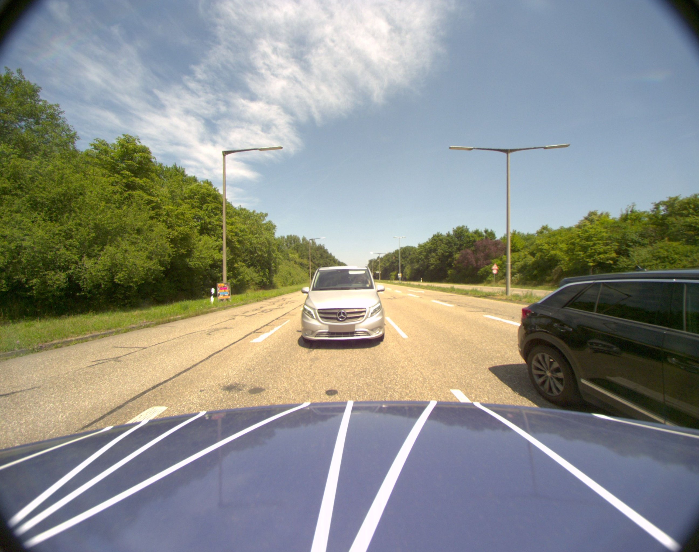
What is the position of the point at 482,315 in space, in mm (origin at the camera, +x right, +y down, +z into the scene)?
(5325, 1474, 9911)

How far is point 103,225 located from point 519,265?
43.1 metres

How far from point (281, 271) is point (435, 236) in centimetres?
4161

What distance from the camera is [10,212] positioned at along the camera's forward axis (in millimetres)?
8716

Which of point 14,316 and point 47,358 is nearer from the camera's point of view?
point 47,358

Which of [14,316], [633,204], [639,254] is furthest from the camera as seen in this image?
[633,204]

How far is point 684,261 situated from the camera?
18835mm

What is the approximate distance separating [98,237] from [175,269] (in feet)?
23.2

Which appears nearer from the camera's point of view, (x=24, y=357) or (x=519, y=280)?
(x=24, y=357)

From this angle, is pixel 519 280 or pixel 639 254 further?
pixel 519 280

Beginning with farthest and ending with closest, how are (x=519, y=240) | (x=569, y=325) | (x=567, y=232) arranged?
(x=519, y=240)
(x=567, y=232)
(x=569, y=325)

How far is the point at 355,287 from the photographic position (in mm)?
7257

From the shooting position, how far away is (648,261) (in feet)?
66.9

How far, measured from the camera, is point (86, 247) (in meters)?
9.62

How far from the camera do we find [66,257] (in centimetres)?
863

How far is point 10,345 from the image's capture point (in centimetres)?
545

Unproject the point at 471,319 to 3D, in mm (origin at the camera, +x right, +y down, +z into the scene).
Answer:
(4382, 1481, 8931)

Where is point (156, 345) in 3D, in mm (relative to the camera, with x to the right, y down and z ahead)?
(-5035, 1725, 6343)

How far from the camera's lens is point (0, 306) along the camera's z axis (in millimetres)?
9559

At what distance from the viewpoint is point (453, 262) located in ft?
201

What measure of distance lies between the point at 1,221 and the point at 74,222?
1867 millimetres

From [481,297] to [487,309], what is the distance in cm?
476

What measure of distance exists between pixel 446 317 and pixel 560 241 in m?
30.2
